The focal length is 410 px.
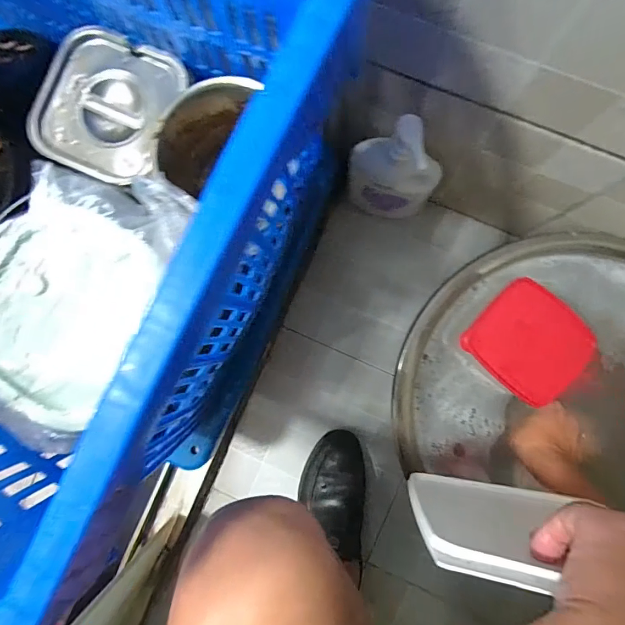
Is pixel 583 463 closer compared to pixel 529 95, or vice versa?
pixel 529 95

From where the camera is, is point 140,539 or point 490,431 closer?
point 490,431

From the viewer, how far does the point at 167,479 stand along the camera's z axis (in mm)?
654

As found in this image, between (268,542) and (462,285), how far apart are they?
1.357ft

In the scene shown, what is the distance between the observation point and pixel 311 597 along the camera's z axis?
243 millimetres

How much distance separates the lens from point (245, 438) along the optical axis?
0.698 metres

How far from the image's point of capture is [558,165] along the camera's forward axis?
459mm

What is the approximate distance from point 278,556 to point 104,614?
36.7 centimetres

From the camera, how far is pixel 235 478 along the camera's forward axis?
68.8 cm

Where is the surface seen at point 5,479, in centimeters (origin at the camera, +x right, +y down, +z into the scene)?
(-23.2, 12.6, 30.8)

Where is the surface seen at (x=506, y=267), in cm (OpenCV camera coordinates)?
(26.0, -6.1, 54.7)

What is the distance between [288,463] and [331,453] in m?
0.083

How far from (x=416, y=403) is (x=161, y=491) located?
1.401 feet

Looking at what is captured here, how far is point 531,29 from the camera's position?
0.311 metres

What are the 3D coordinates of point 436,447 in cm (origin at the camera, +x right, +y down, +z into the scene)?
(16.6, 18.0, 54.4)

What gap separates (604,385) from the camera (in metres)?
0.544

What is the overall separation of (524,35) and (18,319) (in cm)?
47.4

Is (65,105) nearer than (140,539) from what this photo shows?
Yes

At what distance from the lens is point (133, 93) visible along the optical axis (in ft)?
1.330

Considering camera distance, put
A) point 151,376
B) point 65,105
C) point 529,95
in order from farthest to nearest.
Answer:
point 65,105, point 529,95, point 151,376

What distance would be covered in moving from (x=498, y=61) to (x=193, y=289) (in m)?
0.339

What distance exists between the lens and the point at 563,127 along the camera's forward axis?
39.8 cm

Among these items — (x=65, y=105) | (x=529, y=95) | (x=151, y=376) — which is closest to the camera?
(x=151, y=376)
